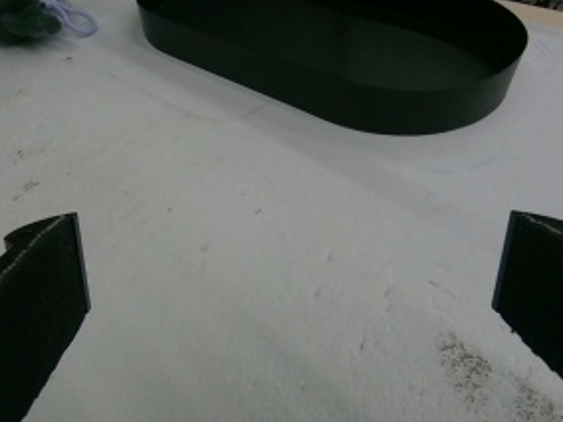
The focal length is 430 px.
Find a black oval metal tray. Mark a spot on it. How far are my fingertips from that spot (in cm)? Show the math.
Where the fingertips would meet: at (277, 236), depth ≈ 11.2 cm
Black oval metal tray: at (385, 50), depth ≈ 31.3 cm
Forward = object depth - fingertip depth = 31.3 - 11.2 = 20.1 cm
Right of the fingertips ≈ 9.5 cm
Down from the fingertips ≈ -12.4 cm
Distance = sqrt(forward^2 + right^2 + down^2) = sqrt(20.1^2 + 9.5^2 + (-12.4)^2) = 25.5 cm
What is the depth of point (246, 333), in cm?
16.9
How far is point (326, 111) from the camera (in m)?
0.257
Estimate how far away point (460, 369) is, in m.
0.154
